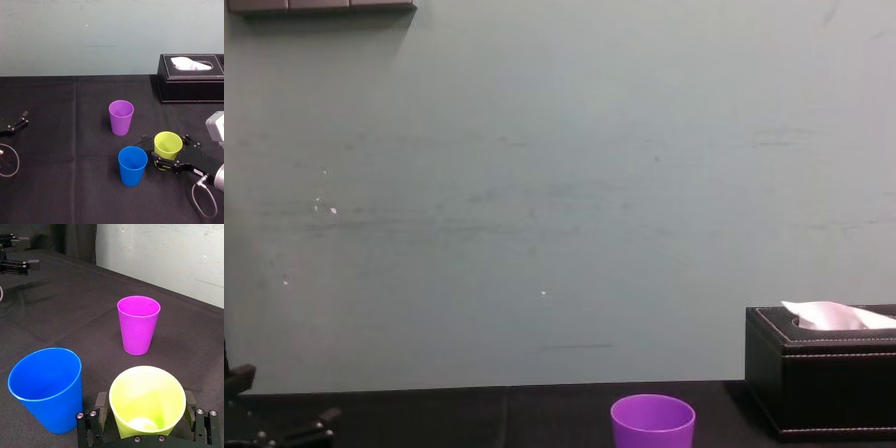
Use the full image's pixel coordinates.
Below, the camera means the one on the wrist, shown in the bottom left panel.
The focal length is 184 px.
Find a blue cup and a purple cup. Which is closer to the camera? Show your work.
Blue cup: pixel (48, 387), depth ≈ 21.7 cm
Purple cup: pixel (138, 324), depth ≈ 25.6 cm
Depths: 21.7 < 25.6
Closer: blue cup
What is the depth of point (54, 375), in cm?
21.3
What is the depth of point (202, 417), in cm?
14.7
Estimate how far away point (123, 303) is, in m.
0.290
